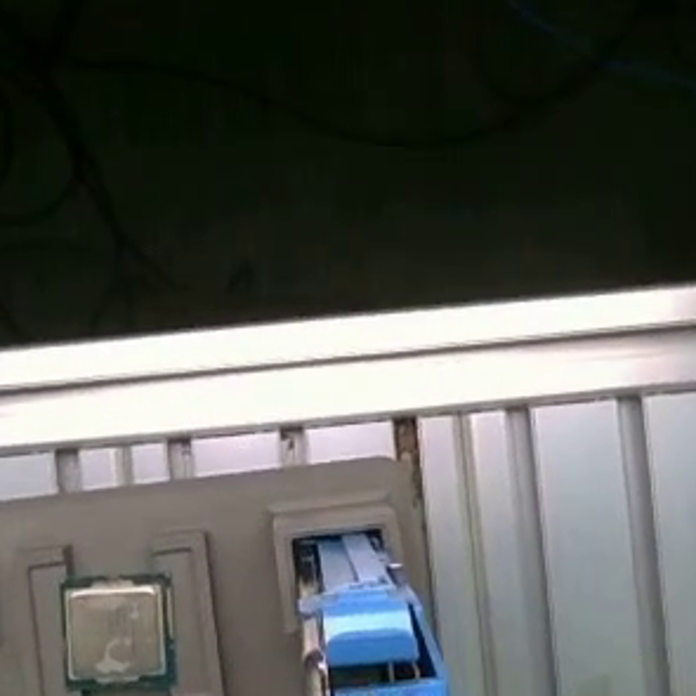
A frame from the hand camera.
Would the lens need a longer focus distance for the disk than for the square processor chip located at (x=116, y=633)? No.
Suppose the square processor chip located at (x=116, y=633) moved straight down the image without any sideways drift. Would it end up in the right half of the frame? No.
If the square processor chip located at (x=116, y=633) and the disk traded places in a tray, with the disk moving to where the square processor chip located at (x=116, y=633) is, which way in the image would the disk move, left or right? Left.
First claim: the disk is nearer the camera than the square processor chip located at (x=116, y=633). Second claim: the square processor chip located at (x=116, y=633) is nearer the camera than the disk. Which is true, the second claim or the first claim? The first claim.
